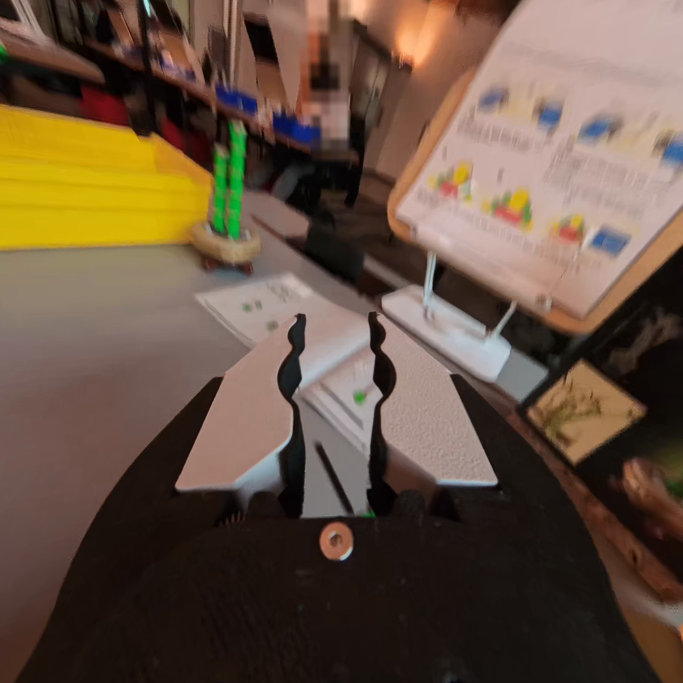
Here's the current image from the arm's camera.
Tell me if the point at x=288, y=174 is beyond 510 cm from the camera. nope
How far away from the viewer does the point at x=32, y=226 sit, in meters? About 0.335 m from the camera.
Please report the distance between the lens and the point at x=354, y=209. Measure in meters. Around 4.091 m.
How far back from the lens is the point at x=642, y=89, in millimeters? Approximately 308 mm.
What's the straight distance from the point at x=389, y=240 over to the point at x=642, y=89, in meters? Best guess: 3.180 m.
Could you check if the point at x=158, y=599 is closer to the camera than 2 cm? nope
